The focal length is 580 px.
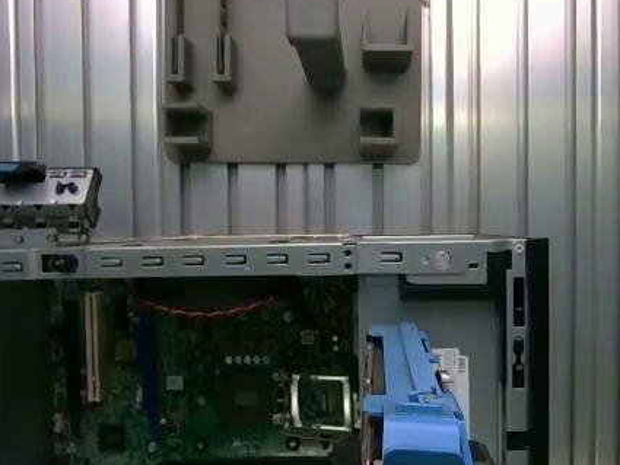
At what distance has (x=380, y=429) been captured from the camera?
0.140 metres

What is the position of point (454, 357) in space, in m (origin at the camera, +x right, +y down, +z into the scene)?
(0.080, 0.069, 0.311)

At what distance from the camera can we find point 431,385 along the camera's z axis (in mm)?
160

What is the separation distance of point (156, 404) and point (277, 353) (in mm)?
106

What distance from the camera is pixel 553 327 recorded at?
1.506 ft

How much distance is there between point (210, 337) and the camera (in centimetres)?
46.8

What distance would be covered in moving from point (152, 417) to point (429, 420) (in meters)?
0.387

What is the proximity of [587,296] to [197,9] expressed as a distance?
1.296 feet

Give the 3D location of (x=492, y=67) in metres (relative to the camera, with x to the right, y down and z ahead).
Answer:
(0.150, -0.136, 0.463)

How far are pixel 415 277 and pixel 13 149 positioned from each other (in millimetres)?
376

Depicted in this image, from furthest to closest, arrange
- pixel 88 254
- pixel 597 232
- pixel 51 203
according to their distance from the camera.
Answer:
1. pixel 597 232
2. pixel 51 203
3. pixel 88 254

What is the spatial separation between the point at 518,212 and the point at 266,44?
0.246 m

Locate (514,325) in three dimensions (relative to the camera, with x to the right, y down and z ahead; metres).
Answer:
(0.109, 0.050, 0.298)

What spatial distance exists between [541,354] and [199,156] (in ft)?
1.015

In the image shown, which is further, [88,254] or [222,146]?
[222,146]

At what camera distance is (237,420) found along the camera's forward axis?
46.7 cm

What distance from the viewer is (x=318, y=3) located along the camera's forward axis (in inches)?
13.01

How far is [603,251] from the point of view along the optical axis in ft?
1.490

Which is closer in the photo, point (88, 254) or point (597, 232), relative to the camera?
point (88, 254)

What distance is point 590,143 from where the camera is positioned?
45.5 centimetres

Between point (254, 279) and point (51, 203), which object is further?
point (254, 279)

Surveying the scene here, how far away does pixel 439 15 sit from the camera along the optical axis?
1.536 ft

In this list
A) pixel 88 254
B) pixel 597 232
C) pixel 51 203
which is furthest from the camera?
pixel 597 232
